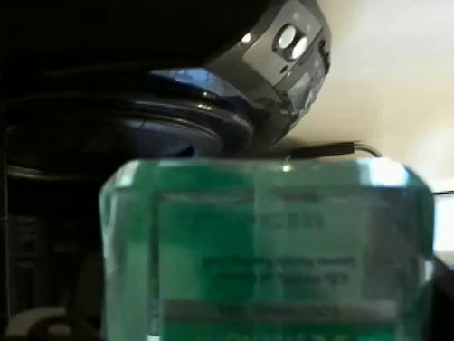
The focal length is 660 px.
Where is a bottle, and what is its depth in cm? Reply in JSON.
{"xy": [270, 252], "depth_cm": 13.6}
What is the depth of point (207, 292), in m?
0.137
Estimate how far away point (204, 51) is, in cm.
26.1
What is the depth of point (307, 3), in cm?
27.8
